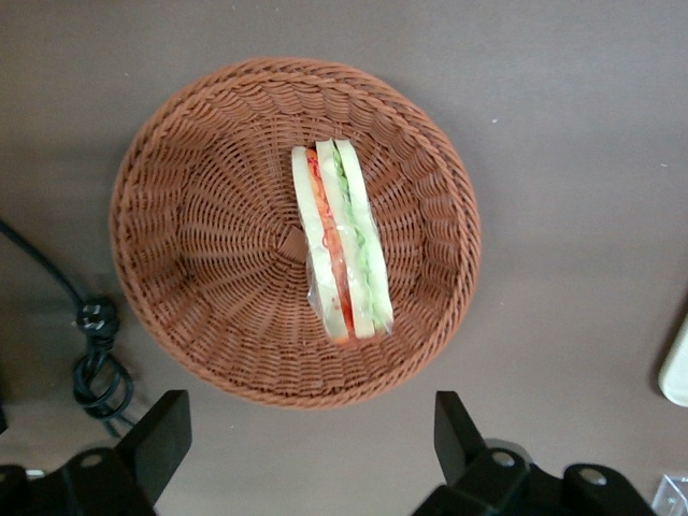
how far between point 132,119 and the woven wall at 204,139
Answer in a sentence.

It's about 7 centimeters.

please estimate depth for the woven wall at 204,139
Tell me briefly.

Somewhere near 33 centimeters.

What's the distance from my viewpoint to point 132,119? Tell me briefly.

About 34 centimeters.

